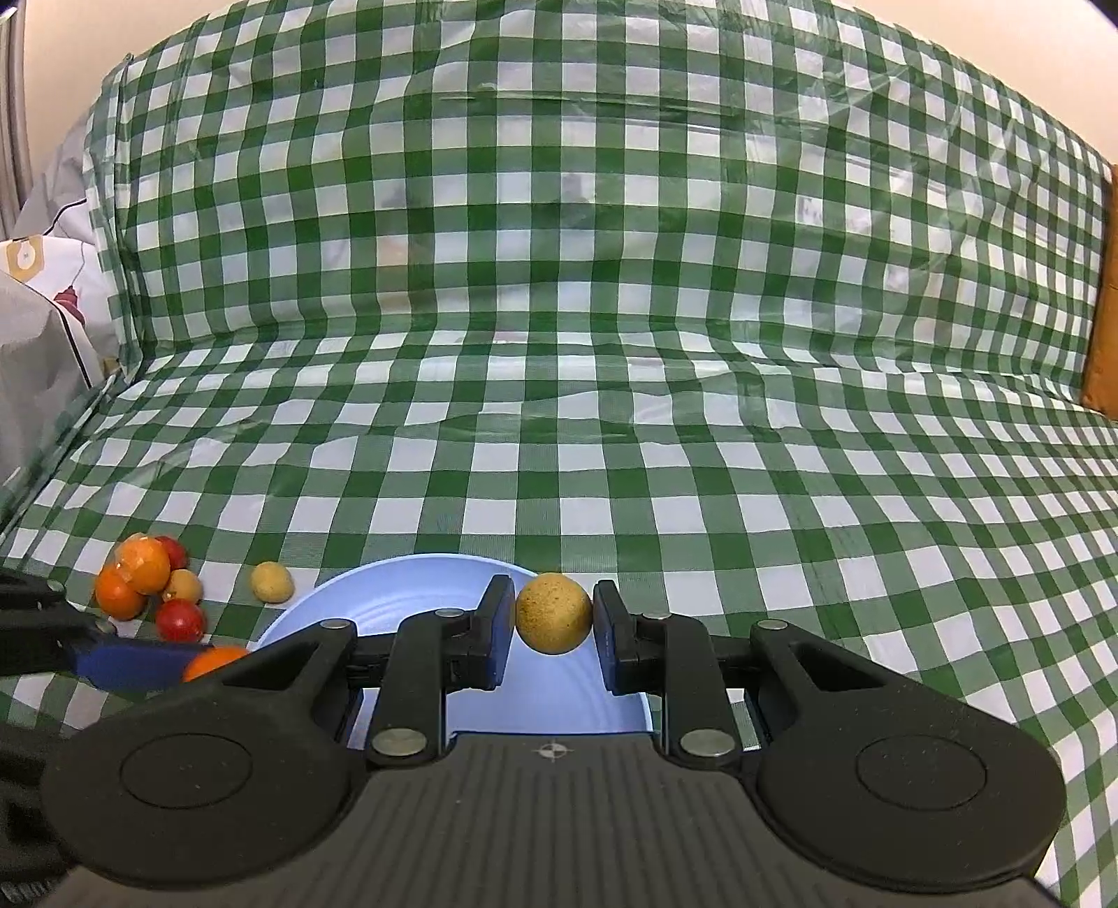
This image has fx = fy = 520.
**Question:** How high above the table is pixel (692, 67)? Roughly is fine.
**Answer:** Approximately 28 centimeters

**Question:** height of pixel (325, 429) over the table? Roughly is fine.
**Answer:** Approximately 0 centimeters

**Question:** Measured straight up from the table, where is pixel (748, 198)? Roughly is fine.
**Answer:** Approximately 15 centimeters

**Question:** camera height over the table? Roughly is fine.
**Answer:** Approximately 26 centimeters

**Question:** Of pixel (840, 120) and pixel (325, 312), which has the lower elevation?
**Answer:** Pixel (325, 312)

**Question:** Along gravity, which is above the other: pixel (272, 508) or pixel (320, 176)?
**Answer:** Pixel (320, 176)

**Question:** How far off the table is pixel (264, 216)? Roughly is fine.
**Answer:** Approximately 14 centimeters

